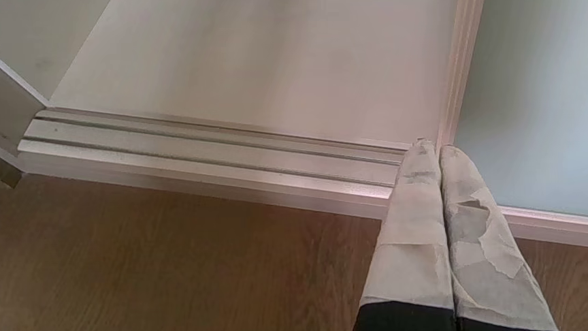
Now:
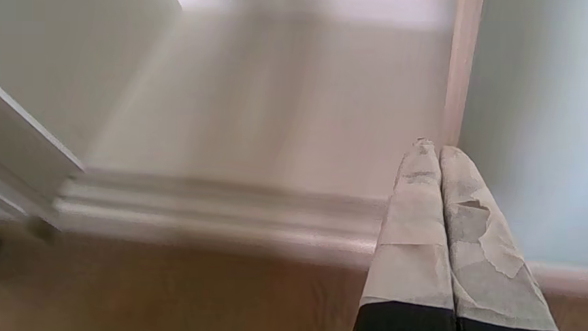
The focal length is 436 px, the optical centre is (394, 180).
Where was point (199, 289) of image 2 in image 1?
[181, 238]
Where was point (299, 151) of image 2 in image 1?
[287, 90]
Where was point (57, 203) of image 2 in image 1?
[22, 146]
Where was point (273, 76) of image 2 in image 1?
[259, 7]
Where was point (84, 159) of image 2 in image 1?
[49, 96]
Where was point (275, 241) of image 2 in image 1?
[262, 187]
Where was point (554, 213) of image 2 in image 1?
[573, 157]
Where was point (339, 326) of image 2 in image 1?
[331, 279]
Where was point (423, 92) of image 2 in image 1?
[425, 27]
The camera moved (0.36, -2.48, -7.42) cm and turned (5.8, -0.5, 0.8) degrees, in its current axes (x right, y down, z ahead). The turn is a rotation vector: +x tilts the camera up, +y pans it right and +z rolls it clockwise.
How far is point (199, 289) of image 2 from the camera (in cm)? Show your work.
In image 1: (181, 238)
Lens distortion: small
Corrected for the turn = (181, 238) rotated by (-5.8, 0.5, -0.8) degrees = (183, 286)
Disparity in x = 183 - 199 = -16 px
Pixels from centre = 183 - 394 = -211 px
Depth = (focal length × move right - pixels from centre × move ahead) / disparity = (436 × 0.36 - (-211) × (-7.42)) / (-16) = (156.96 - 1565.62) / (-16) = -1408.66 / (-16) = 88.0 cm
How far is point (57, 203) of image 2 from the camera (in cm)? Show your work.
In image 1: (22, 146)
Lens distortion: too large to triangulate
Depth ≈ 87.2 cm
